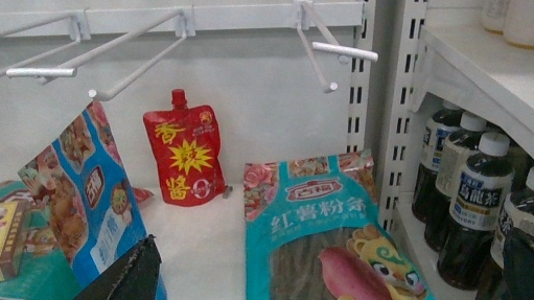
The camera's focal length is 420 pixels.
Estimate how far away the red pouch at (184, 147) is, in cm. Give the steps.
Physical size ≈ 9.5 cm
Opposite edges: (154, 155), (220, 138)
Size in pixels = √((220 - 154)² + (155 - 138)²) = 68 px
Distance = focal length · physical size / size in pixels = 420 · 9.5 / 68 = 58.7 cm
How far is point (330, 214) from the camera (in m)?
0.528
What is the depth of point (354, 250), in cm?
47.1
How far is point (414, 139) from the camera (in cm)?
67.4
